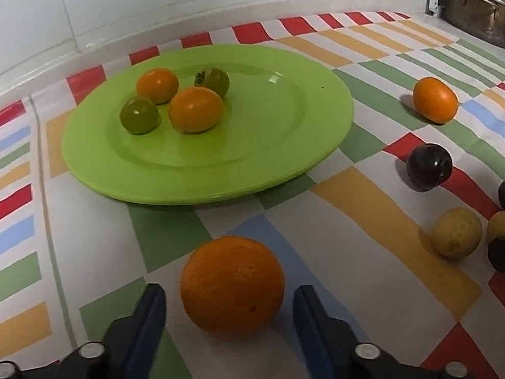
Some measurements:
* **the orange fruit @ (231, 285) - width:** 4 cm.
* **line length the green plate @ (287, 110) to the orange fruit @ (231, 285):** 16 cm.
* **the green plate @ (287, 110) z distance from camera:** 22 cm.
